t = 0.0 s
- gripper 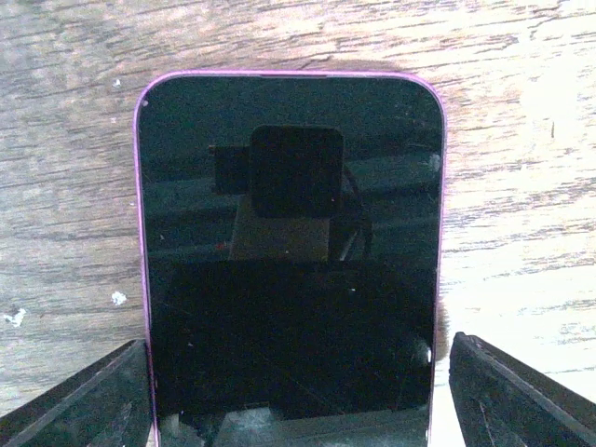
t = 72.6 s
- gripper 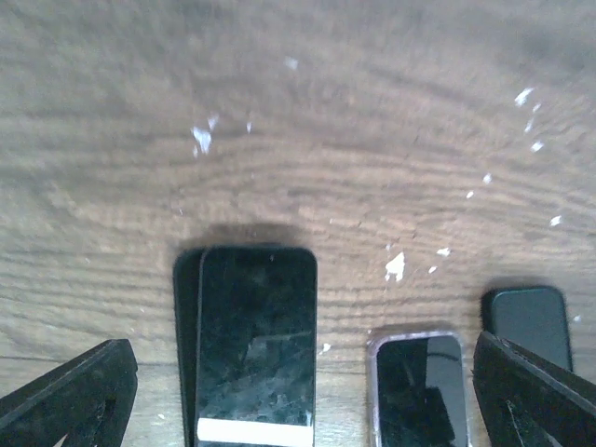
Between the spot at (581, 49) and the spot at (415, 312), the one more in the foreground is the spot at (415, 312).
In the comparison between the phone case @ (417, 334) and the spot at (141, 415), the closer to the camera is the spot at (141, 415).
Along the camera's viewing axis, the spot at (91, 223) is 219 mm out.
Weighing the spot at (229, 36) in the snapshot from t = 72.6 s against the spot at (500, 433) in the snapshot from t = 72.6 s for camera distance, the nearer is the spot at (500, 433) in the snapshot from t = 72.6 s.
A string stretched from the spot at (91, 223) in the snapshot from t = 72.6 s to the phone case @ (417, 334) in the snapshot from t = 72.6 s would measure 227 mm.
